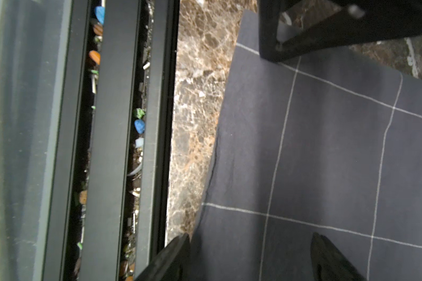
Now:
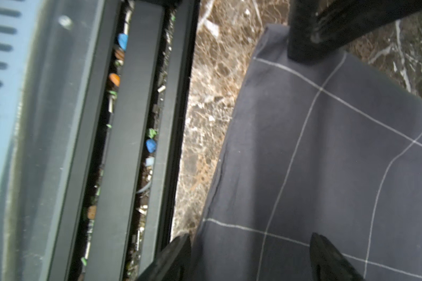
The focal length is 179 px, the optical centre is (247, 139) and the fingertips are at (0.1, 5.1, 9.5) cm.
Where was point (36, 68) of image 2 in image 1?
[7, 46]
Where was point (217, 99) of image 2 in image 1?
[206, 73]
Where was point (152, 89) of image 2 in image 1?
[135, 65]
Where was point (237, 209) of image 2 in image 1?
[235, 191]
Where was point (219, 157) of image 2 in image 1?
[212, 135]
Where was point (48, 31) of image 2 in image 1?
[16, 5]
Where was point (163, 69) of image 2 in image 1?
[148, 44]
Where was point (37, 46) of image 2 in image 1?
[5, 21]
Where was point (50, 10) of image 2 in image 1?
out of view
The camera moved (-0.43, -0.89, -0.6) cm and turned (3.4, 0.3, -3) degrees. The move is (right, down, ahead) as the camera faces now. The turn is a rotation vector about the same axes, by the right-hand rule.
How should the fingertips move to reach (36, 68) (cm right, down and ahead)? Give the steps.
Same point in image 1: (7, 46)
Lens distortion: small
Corrected for the turn = (7, 46) rotated by (-3.4, -0.3, 3) degrees = (17, 47)
Parallax in y = 47 - 68 = -21 px
Pixels from centre = 47 - 139 = -92 px
Depth = (focal length * move down - pixels from centre * move ahead) / parallax = (179 * (-0.89) - (-92) * (-0.6)) / (-21) = (-159.31 - 55.2) / (-21) = -214.51 / (-21) = 10.2 cm
Right of the camera ~ -12.1 cm
Down from the camera ~ -3.8 cm
From the fingertips = (right, down, depth) - fingertips = (-12.1, -3.8, 10.2) - (0.1, 5.1, 9.5) = (-12.2, -8.9, 0.7) cm
Between the fingers? no
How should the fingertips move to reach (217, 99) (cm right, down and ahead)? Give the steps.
Same point in image 1: (206, 73)
Lens distortion: small, but non-square pixels can throw off triangulation
Depth by eye ~ 13.3 cm
Right of the camera ~ -2.3 cm
Down from the camera ~ -2.8 cm
From the fingertips = (right, down, depth) - fingertips = (-2.3, -2.8, 13.3) - (0.1, 5.1, 9.5) = (-2.4, -7.9, 3.8) cm
Between the fingers? no
